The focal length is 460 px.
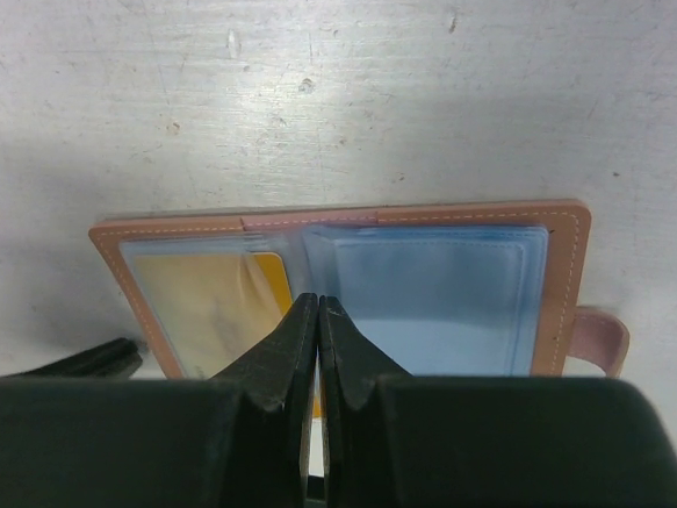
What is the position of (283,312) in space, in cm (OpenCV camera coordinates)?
(-2.0, 2.1, 16.4)

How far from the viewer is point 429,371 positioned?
174 millimetres

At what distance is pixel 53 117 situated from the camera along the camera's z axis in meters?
0.136

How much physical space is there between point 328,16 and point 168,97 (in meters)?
0.050

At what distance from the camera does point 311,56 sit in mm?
113

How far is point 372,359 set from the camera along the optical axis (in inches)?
3.52

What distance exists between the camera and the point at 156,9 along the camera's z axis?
0.112 m

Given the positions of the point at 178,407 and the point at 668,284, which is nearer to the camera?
the point at 178,407

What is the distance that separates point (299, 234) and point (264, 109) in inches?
1.58

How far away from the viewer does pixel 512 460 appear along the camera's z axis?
3.0cm

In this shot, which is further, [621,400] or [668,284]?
[668,284]

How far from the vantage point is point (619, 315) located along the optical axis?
5.80 inches

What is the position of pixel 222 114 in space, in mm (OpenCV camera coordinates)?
(-33, -39, 127)

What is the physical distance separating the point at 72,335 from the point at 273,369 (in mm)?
163

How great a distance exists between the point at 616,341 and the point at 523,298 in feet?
0.116

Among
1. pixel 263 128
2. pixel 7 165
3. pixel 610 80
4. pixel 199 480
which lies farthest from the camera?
pixel 7 165

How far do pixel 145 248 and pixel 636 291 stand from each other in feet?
0.526

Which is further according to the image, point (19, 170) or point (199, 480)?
point (19, 170)

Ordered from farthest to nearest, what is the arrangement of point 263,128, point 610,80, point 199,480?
point 263,128, point 610,80, point 199,480

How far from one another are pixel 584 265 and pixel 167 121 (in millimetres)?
130

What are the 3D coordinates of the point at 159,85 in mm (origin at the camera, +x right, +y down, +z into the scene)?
(-50, -47, 124)

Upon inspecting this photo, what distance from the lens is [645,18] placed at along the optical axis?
0.098 metres

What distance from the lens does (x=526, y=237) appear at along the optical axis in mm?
132
